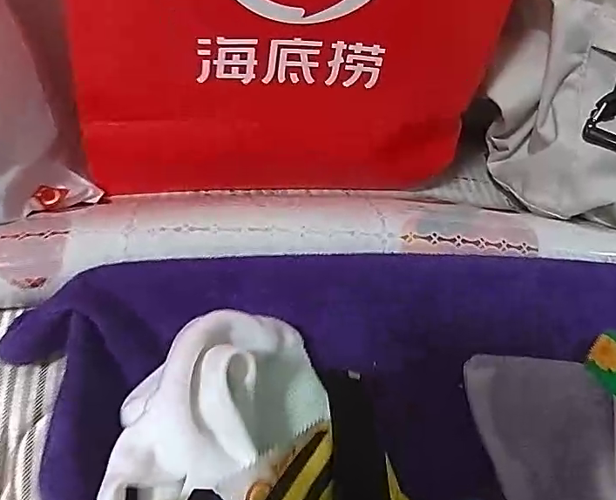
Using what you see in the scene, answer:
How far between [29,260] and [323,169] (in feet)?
0.568

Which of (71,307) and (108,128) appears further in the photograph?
(108,128)

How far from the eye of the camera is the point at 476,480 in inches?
8.27

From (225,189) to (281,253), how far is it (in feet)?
0.302

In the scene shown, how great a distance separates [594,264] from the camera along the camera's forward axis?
0.282m

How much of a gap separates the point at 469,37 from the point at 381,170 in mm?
99

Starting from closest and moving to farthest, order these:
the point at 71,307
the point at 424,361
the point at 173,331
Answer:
the point at 71,307
the point at 173,331
the point at 424,361

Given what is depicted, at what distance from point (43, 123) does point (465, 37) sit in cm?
23.5

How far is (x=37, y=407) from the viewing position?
21.4 cm

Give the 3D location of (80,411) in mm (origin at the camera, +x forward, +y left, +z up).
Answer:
(182, 87, -57)

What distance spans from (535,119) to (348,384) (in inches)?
9.36

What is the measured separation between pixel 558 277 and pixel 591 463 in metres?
0.105

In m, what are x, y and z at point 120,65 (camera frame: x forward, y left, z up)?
(0.255, 0.096, 0.099)

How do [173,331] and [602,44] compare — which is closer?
[173,331]

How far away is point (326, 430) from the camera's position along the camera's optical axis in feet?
0.561

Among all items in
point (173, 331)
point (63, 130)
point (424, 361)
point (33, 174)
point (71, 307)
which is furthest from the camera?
point (63, 130)

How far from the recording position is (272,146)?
304mm

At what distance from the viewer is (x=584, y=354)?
267 millimetres

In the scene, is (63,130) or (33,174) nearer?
(33,174)

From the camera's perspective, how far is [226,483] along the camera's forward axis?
149 millimetres

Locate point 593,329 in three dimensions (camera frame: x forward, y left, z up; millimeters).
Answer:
(271, -162, -40)

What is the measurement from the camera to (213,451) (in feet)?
0.509

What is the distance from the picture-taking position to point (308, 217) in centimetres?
26.5
